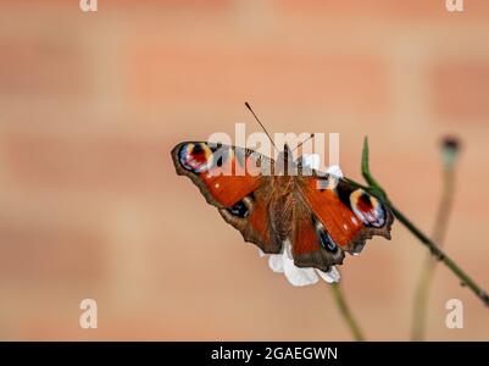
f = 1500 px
the peacock butterfly @ <284, 201> longest dimension - 5.6 centimeters
the white flower @ <285, 254> distance from lens - 37.0 centimeters
